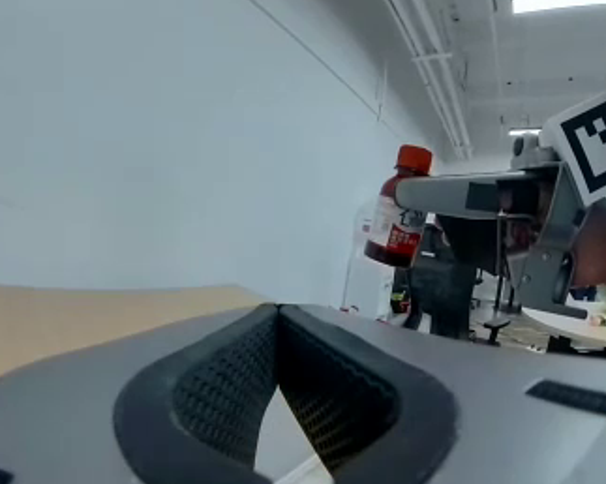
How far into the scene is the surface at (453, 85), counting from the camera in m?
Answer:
About 2.56 meters
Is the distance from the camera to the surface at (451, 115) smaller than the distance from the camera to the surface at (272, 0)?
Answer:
No
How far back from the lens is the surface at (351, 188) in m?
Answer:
About 2.12 meters
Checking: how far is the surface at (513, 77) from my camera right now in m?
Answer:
About 3.44 meters
